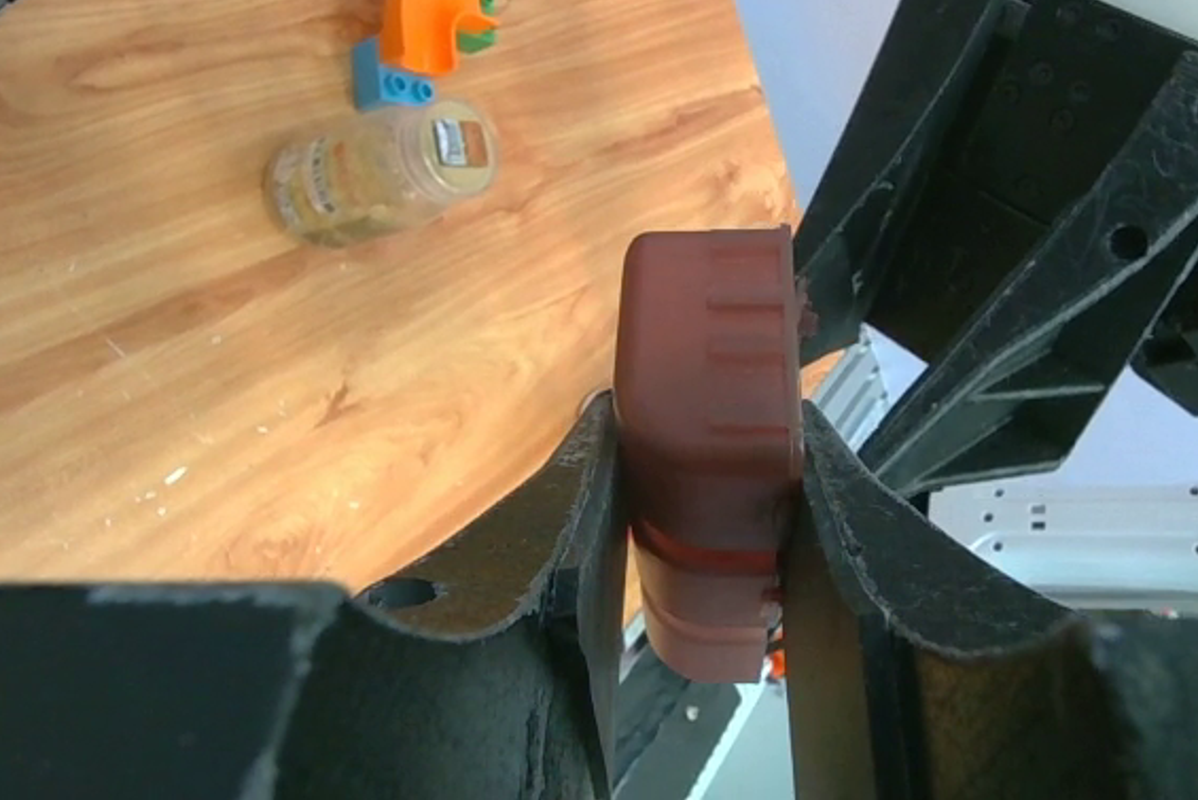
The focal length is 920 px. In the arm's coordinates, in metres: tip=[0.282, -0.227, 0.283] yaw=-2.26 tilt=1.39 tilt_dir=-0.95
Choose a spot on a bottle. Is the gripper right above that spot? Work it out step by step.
Bottle: at (361, 181)
Where the gripper would land: (18, 519)
Error right in the picture ≈ 0.064 m
Error up in the picture ≈ 0.133 m
Picture right, in the arm's axes = (cos(yaw), sin(yaw)) = (cos(-2.26), sin(-2.26)) = (-0.636, -0.772)
Picture up, in the arm's axes = (-sin(yaw), cos(yaw)) = (0.772, -0.636)
Move = error right × picture right + error up × picture up = 0.064 × (-0.636, -0.772) + 0.133 × (0.772, -0.636) = (0.062, -0.134) m
Target = tip + move = (0.282, -0.227) + (0.062, -0.134) = (0.344, -0.361) m
Distance to move = √(0.062² + (-0.134)²) = 0.148 m
Lined up (within 0.02 m)? 0.148 ≥ 0.02, so no
